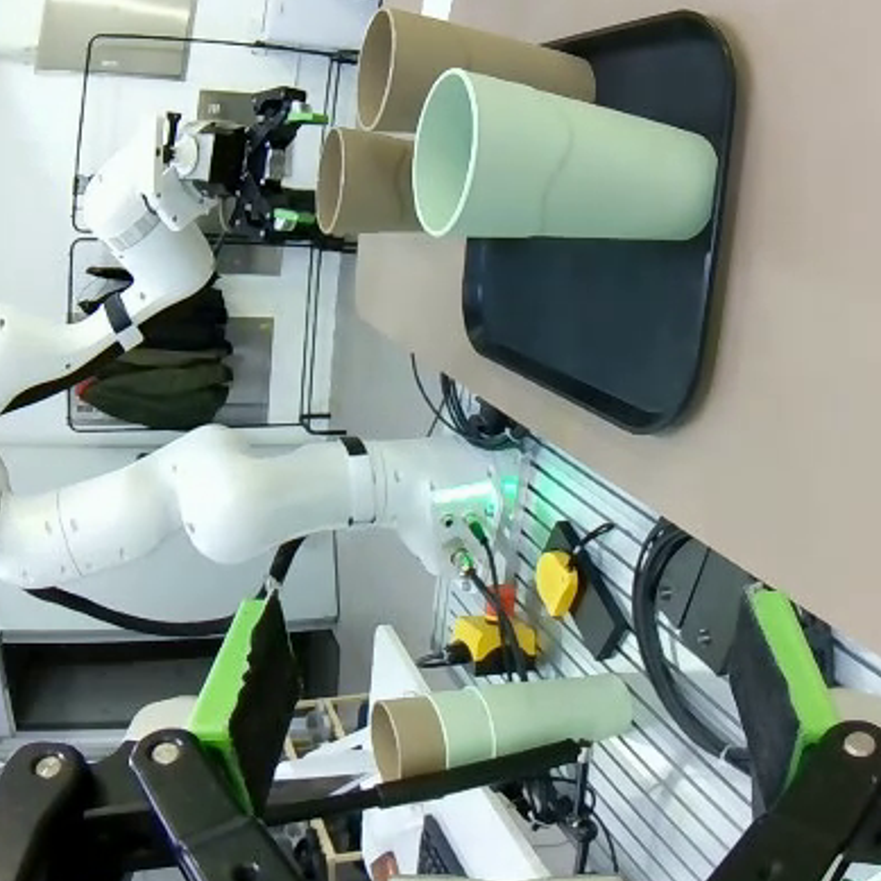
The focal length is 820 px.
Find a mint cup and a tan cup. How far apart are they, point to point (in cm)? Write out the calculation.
Mint cup: at (515, 159), depth: about 38.2 cm
Tan cup: at (408, 50), depth: about 49.1 cm
Offset in the image plane: about 12.2 cm
Depth offset = 49.1 - 38.2 = 10.9 cm
Distance = sqrt(offset in the image plane^2 + depth offset^2) = sqrt(12.2^2 + 10.9^2) = 16.4 cm
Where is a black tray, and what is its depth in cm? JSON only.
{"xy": [601, 322], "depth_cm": 56.7}
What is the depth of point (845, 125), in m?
0.366
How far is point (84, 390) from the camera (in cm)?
387.6
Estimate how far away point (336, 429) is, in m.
4.564
